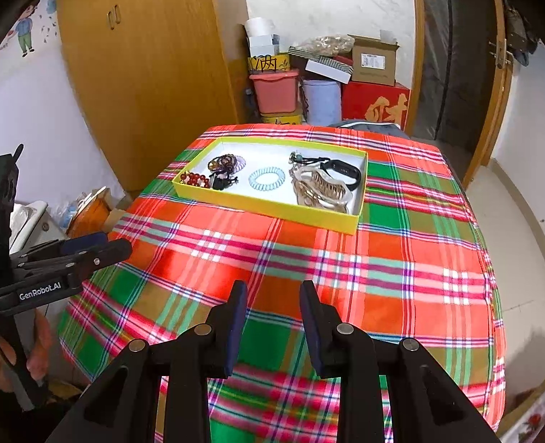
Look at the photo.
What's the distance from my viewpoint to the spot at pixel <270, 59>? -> 80.8 cm
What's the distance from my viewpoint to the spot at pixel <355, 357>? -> 5.9 cm
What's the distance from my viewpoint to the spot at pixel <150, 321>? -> 20.2 cm
